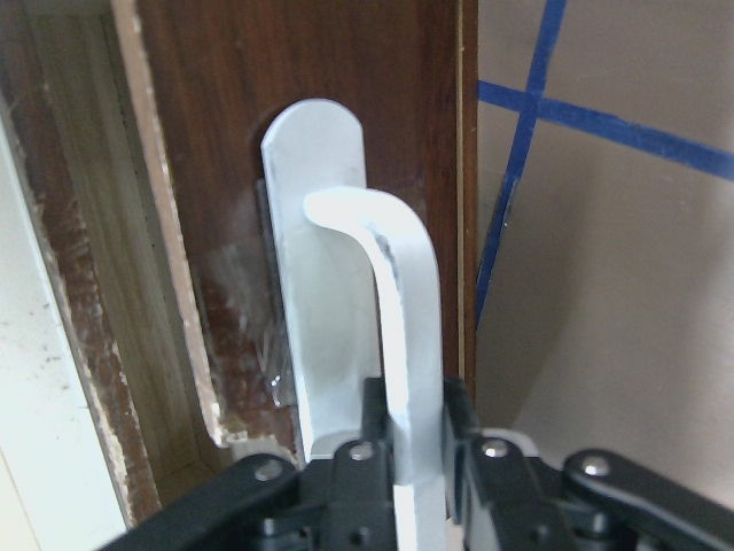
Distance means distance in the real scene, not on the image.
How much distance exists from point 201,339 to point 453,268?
0.191 metres

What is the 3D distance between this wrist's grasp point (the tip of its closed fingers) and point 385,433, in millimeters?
37

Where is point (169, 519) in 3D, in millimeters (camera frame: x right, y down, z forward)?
(-35, 41, 90)

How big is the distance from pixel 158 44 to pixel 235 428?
0.091 meters

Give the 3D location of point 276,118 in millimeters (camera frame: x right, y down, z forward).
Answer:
(-23, -36, 125)

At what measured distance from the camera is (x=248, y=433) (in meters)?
0.139

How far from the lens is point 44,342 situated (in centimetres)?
17.2

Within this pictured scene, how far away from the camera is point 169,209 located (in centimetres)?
11.7

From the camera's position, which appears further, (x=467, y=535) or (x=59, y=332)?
(x=59, y=332)

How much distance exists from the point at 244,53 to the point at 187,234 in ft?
0.138

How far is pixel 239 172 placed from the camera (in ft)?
0.401

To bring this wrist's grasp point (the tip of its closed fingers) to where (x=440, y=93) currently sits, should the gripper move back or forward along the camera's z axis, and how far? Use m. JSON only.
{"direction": "forward", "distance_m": 0.025}

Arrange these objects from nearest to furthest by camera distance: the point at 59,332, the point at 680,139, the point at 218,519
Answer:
the point at 218,519 → the point at 59,332 → the point at 680,139

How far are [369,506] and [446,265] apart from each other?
21.6cm

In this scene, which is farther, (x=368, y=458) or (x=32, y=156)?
(x=32, y=156)

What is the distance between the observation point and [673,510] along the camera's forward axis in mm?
90

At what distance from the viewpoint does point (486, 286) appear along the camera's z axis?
307 mm

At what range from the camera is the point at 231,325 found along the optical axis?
129 millimetres

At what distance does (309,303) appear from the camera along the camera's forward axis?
0.137 metres

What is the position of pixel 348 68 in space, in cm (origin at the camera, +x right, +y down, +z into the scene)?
(-0.7, -5.3, 13.9)

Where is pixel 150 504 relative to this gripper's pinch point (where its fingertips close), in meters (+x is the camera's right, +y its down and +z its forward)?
(-0.096, 0.048, 0.042)

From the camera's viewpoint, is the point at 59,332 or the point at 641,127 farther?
the point at 641,127

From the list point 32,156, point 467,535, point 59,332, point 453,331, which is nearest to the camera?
point 467,535

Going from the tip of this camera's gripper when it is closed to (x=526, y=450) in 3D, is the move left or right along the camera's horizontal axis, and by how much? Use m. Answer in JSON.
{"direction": "right", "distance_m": 0.021}

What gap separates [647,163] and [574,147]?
33mm

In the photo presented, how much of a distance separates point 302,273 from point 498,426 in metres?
0.243

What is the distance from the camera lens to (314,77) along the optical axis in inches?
5.17
